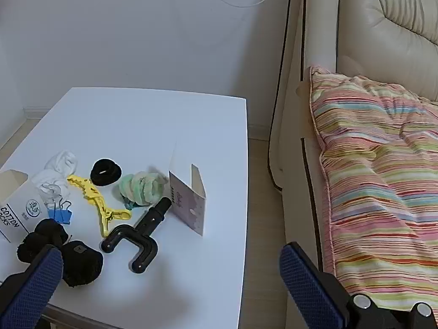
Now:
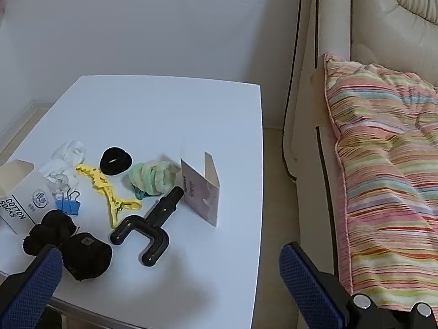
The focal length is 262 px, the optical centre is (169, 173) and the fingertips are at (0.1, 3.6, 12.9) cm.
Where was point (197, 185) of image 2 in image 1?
[184, 196]
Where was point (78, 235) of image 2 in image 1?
[71, 243]
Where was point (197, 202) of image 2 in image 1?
[184, 212]
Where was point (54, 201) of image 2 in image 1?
[46, 210]
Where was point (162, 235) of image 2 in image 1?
[151, 244]
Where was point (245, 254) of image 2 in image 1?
[231, 261]
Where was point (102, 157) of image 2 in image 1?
[93, 168]
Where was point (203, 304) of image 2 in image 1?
[190, 309]
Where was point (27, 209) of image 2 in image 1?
[20, 218]
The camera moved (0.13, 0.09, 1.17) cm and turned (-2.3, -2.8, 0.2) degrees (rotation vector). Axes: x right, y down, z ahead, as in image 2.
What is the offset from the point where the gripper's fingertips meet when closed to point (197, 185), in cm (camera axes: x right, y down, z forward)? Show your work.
Match in image 1: (184, 196)
Lens distortion: small
With the camera's turn undone = (184, 196) rotated by (2.3, 2.8, -0.2) degrees = (197, 185)
Disparity in x = 197 − 197 = 0 px, too small to triangulate
Estimated depth ≈ 22.4 cm
Right of the camera = (x − centre x) × depth / focal length = (197 − 169) × 22.4 / 262 = 2.4 cm
Down from the camera = (y − centre y) × depth / focal length = (185 − 173) × 22.4 / 262 = 1.0 cm
From the fingertips = (right, down, depth) − fingertips = (2.4, 1.0, 22.4) − (0.1, 3.6, 12.9) = (2.3, -2.6, 9.5) cm
If I closed now, would that point be between the fingertips? no
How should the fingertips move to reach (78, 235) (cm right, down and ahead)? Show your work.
Match in image 1: (71, 243)
Lens distortion: too large to triangulate
Estimated depth ≈ 21.4 cm
Right of the camera ≈ -7.9 cm
Down from the camera ≈ 5.4 cm
From the fingertips = (right, down, depth) − fingertips = (-7.9, 5.4, 21.4) − (0.1, 3.6, 12.9) = (-8.0, 1.8, 8.5) cm
If I closed now, would that point be between the fingertips? no
